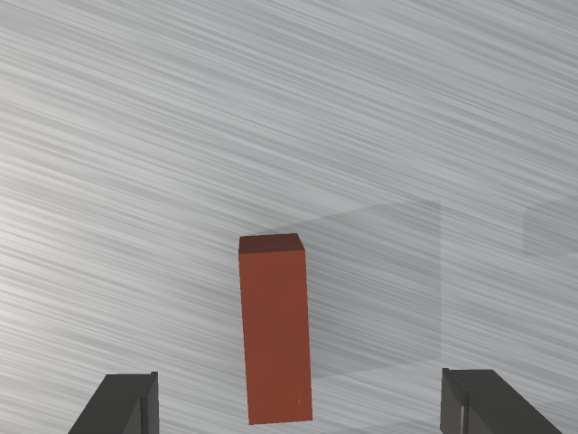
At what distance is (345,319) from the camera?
23.8 centimetres

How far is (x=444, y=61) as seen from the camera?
22.4 centimetres

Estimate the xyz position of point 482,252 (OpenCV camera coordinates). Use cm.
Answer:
(8.4, 1.5, 23.8)

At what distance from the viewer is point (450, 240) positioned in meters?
0.24

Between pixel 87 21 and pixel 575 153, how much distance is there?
208 mm

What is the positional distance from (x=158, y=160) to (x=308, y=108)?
0.07m

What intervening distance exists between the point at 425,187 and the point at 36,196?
162mm

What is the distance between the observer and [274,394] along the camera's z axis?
0.672ft

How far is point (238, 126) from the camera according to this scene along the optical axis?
0.729 feet

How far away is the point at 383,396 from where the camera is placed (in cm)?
24.5

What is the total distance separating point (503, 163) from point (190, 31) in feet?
0.46

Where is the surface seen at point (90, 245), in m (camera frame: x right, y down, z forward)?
(-0.083, 0.012, 0.225)

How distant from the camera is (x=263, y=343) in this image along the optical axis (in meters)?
0.20

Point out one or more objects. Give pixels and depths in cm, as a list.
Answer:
- block (275, 328): 20.1 cm

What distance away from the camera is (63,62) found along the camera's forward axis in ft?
0.70
